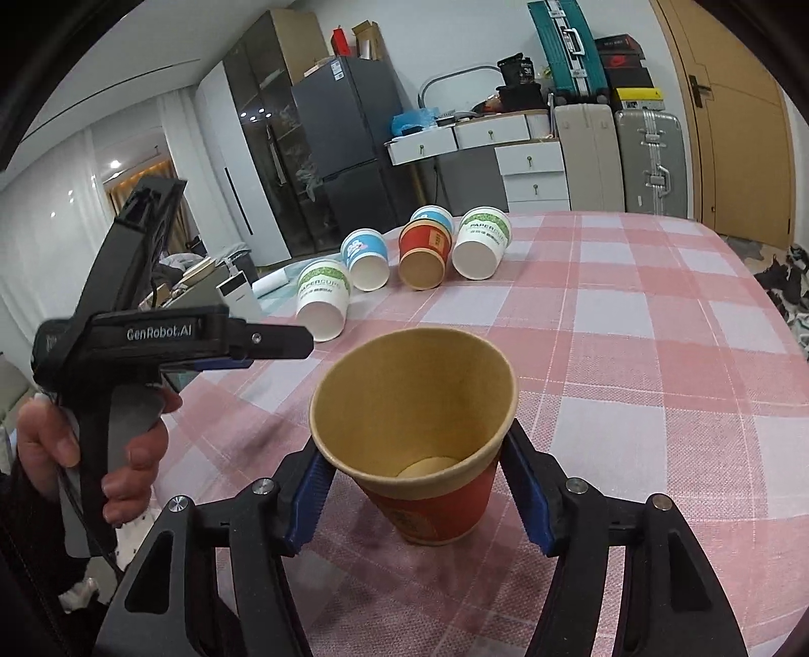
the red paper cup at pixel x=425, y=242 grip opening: 5.8cm
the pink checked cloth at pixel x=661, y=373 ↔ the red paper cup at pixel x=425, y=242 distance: 28.9cm
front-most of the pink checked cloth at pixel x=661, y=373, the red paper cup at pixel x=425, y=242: The pink checked cloth
